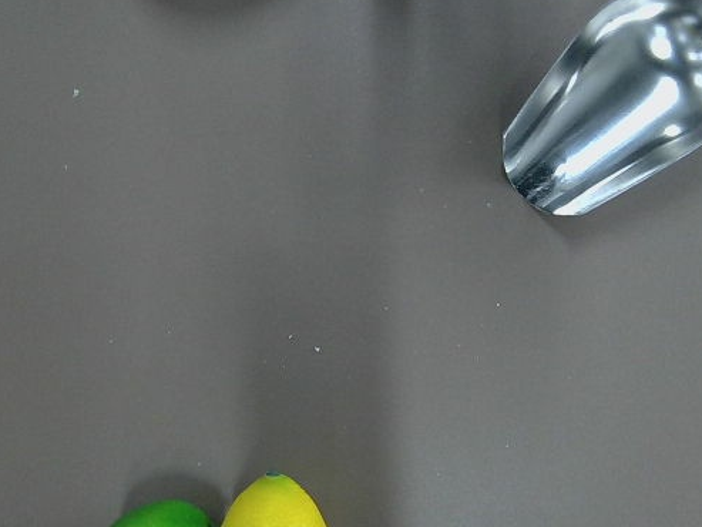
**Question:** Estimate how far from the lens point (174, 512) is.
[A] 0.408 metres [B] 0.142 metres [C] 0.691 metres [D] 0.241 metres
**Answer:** [A]

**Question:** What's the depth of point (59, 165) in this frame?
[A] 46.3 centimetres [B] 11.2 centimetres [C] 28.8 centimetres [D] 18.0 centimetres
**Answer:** [A]

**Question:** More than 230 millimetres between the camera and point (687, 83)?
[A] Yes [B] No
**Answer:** [A]

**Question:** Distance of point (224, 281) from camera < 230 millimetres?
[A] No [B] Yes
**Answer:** [A]

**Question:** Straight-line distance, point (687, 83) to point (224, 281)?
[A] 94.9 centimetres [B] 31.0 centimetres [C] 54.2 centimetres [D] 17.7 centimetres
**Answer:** [B]

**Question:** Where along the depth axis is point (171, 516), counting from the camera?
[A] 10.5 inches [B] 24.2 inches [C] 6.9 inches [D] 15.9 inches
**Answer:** [D]

